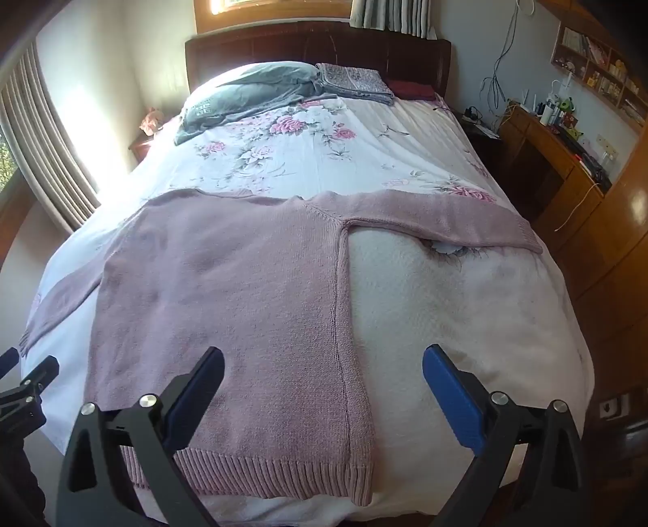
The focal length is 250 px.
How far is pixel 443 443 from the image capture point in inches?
7.65

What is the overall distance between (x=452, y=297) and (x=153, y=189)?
915 mm

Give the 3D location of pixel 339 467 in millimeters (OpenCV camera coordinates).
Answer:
(15, 183, 186)

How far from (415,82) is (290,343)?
1.76 meters

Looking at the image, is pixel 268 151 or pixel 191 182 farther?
pixel 268 151

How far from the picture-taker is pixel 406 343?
247mm

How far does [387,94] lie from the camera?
1073 mm

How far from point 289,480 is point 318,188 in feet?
2.02

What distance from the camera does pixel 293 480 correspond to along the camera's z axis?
0.619 feet

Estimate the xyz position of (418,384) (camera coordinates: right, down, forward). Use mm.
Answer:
(97, 111, 223)

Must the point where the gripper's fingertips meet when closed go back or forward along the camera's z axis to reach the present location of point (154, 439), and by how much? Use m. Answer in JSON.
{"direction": "back", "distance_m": 0.082}

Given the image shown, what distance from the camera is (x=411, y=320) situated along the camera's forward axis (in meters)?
0.27

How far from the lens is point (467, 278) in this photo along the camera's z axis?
36.4cm

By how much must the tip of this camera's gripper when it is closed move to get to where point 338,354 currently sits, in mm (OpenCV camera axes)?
(13, 40, 105)

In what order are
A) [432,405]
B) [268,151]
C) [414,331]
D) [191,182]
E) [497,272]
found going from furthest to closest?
1. [268,151]
2. [191,182]
3. [497,272]
4. [414,331]
5. [432,405]

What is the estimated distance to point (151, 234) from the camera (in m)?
0.38

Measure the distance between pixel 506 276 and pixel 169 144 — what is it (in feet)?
4.26

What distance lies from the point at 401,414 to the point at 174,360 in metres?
0.27

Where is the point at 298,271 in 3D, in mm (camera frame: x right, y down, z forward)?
(-31, -5, 300)

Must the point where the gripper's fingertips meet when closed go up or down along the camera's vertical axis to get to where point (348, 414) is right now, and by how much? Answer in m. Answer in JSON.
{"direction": "down", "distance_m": 0.093}

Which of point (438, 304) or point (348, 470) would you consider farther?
point (438, 304)

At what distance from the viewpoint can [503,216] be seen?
1.343ft

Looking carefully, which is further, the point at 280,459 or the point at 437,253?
the point at 437,253

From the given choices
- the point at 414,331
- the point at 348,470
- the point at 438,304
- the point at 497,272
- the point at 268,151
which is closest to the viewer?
the point at 348,470

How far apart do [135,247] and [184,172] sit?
50.9 centimetres

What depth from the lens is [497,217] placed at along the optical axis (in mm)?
407

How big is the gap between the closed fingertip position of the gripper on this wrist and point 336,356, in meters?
0.11
